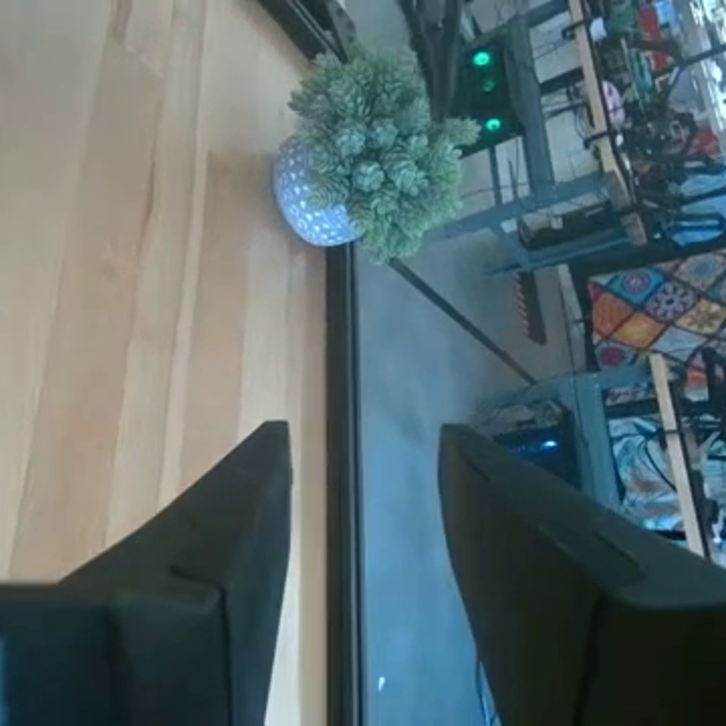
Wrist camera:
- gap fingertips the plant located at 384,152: 37.7 cm
